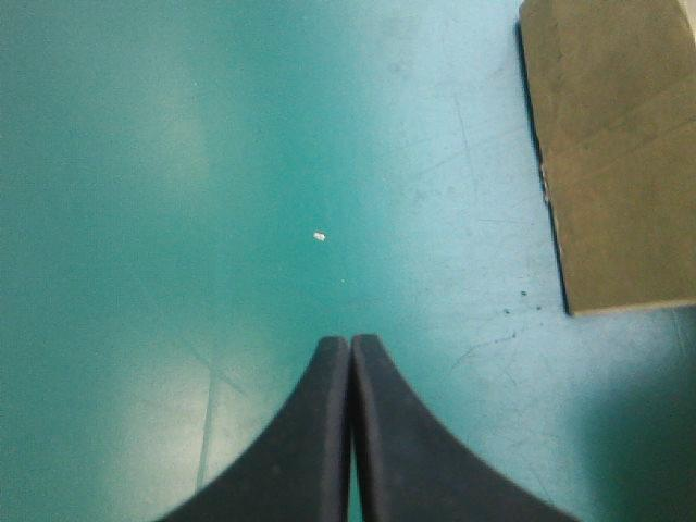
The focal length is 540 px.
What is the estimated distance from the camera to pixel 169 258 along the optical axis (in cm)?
32.9

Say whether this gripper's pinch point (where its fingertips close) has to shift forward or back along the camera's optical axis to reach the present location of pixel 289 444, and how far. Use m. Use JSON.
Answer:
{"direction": "back", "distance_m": 0.044}

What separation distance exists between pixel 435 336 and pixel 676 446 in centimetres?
12.8

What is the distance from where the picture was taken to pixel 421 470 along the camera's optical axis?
6.8 centimetres

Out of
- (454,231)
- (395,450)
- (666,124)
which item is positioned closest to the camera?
(395,450)

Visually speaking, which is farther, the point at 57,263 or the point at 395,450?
the point at 57,263

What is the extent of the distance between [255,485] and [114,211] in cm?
31.0

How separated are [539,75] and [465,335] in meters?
0.15

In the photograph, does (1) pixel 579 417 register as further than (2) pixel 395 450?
Yes

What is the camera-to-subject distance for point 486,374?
0.948 feet

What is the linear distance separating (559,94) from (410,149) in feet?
0.28

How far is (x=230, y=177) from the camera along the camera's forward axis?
1.101 ft

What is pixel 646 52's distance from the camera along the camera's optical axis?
0.740 ft

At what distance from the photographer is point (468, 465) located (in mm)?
69

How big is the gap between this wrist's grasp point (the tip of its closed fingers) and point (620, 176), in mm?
184

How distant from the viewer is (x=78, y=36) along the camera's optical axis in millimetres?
375

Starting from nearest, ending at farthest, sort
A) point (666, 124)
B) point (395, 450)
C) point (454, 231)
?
1. point (395, 450)
2. point (666, 124)
3. point (454, 231)

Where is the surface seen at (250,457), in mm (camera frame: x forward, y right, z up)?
(73, -13, -30)

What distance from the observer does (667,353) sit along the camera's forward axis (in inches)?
10.99

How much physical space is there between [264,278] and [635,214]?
0.20 m

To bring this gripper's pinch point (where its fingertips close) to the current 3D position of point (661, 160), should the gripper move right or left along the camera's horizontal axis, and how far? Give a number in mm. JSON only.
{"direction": "right", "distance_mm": 127}

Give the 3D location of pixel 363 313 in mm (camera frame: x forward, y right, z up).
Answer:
(305, 11, -45)

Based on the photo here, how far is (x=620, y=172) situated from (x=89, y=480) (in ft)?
1.05

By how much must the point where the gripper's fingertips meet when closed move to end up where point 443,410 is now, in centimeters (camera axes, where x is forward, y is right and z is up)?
(16.8, 5.1, -6.3)

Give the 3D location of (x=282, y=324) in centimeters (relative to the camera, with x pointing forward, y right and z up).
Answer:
(31.1, -3.6, -5.2)

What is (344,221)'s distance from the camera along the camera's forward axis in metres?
0.32
